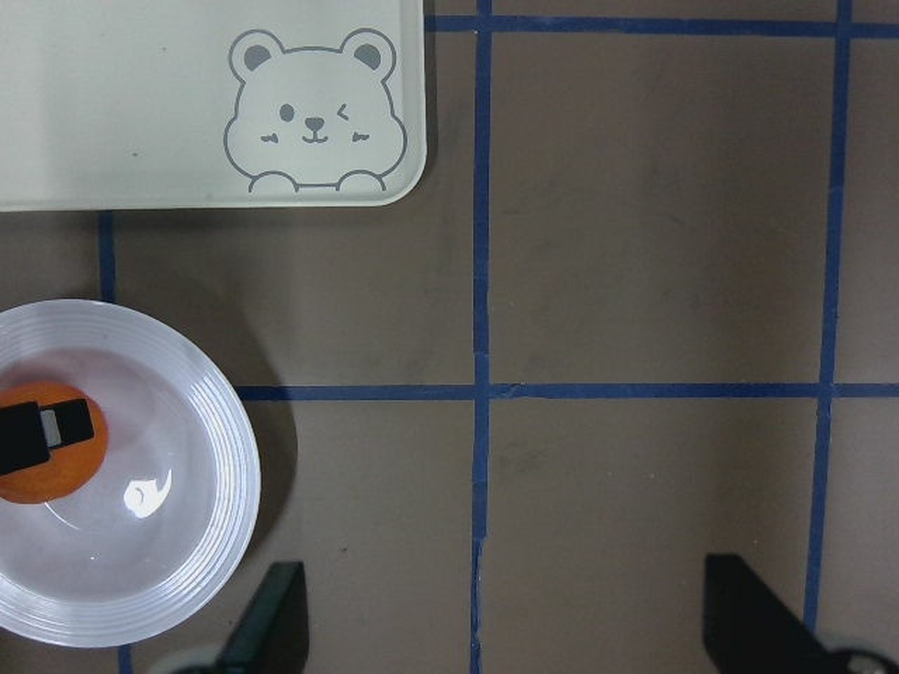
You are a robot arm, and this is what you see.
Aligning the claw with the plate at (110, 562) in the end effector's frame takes 9.4 inches to the left and 4.7 inches down.
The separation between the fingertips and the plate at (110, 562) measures 14.6 inches.
